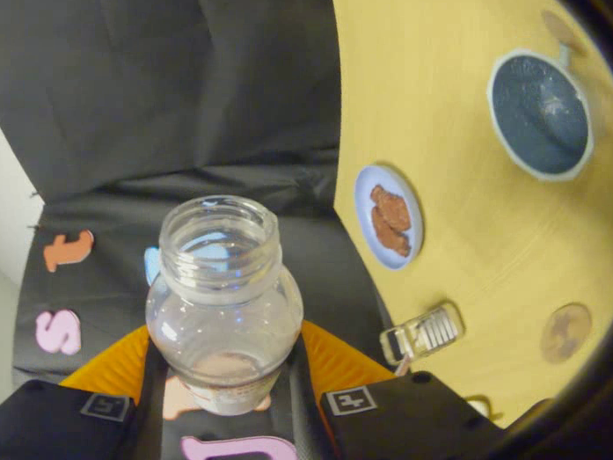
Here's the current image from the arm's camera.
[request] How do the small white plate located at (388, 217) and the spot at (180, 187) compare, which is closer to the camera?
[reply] small white plate located at (388, 217)
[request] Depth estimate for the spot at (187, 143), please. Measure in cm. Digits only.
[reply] 103.3
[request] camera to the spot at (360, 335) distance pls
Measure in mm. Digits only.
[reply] 706
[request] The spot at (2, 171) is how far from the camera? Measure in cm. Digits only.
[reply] 85.8
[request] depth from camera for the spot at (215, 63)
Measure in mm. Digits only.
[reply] 804
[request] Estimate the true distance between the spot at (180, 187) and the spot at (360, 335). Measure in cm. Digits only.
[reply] 93.0
